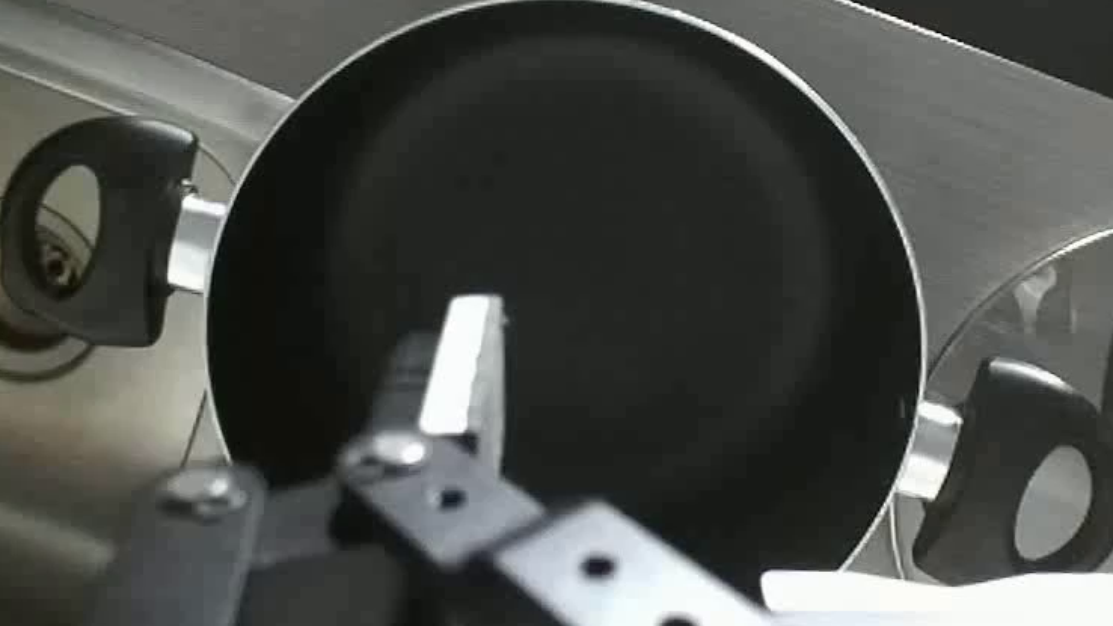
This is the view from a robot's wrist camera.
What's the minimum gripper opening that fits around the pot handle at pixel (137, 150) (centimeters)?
6 centimeters
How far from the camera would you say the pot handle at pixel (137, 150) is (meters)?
0.38 meters
